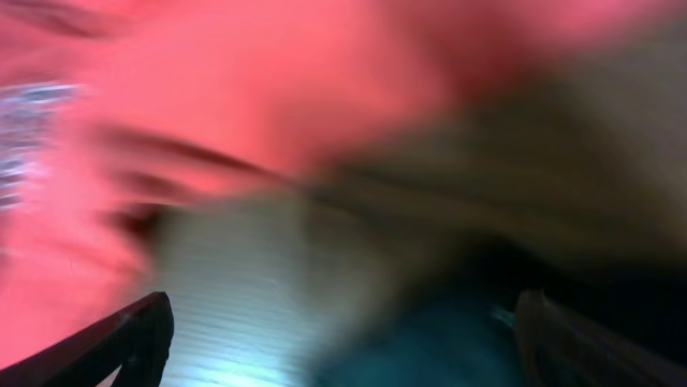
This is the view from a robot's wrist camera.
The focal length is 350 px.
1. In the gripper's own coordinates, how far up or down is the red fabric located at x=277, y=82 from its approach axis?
Up by 4.7 centimeters.
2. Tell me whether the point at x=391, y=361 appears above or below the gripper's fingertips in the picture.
Below.
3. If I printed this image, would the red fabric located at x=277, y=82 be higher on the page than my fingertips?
Yes.
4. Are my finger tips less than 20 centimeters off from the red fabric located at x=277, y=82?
Yes.
